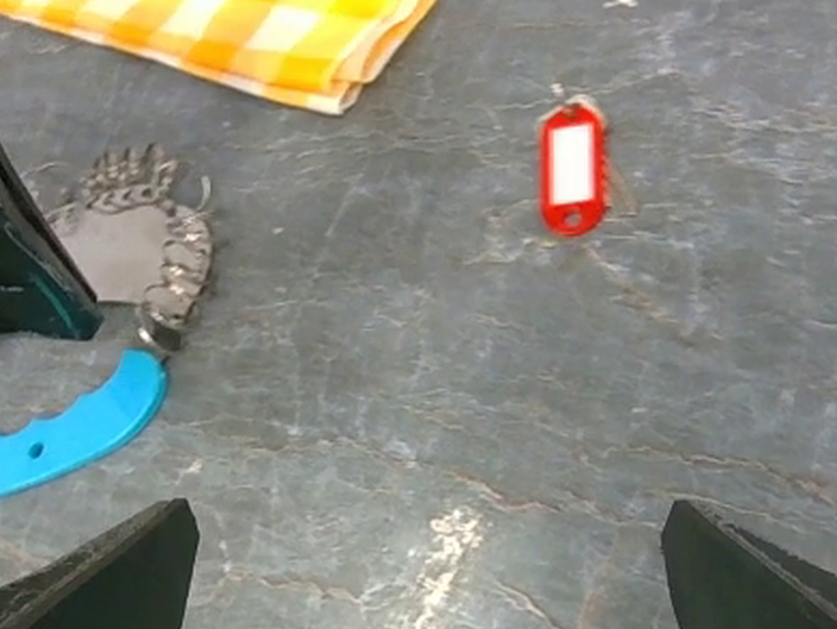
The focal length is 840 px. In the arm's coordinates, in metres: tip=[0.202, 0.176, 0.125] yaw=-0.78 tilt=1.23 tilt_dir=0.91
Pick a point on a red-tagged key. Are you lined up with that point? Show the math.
Red-tagged key: at (574, 166)
Going straight down, the gripper lands at: (555, 594)
Gap right in the image ≈ 0.015 m
Gap up in the image ≈ 0.143 m
Image right, in the arm's axes = (cos(yaw), sin(yaw)) = (cos(-0.78), sin(-0.78)) = (0.711, -0.703)
Image up, in the arm's axes = (-sin(yaw), cos(yaw)) = (0.703, 0.711)
Move = gap right * image right + gap up * image up = 0.015 * (0.711, -0.703) + 0.143 * (0.703, 0.711) = (0.111, 0.091) m
New position = tip + move = (0.202, 0.176) + (0.111, 0.091) = (0.313, 0.267) m
Length of the move = sqrt(0.111^2 + 0.091^2) = 0.144 m
Lined up (within 0.02 m)? 0.144 >= 0.02, so no
